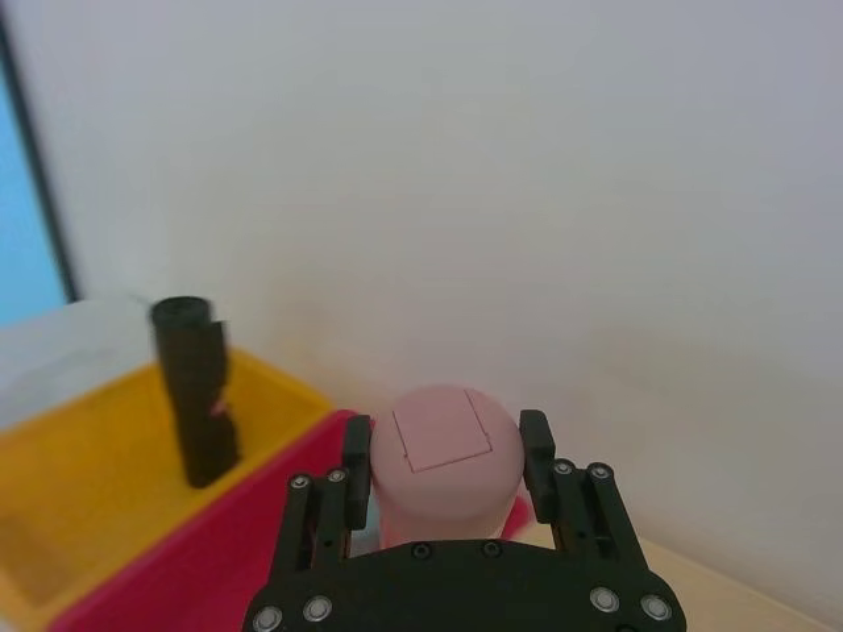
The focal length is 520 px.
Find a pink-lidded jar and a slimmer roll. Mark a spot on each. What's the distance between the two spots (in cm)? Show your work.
Pink-lidded jar: pixel (445, 447), depth ≈ 15.4 cm
Slimmer roll: pixel (189, 336), depth ≈ 28.9 cm
Offset across the image ≈ 13.9 cm
Depth offset = 28.9 − 15.4 = 13.5 cm
Total distance = √(offset across the image² + depth offset²) = √(13.9² + 13.5²) = 19.4 cm
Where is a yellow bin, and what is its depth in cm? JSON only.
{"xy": [95, 490], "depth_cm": 37.0}
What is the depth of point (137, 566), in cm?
25.3
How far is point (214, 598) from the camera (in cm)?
28.0
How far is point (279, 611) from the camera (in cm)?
9.8
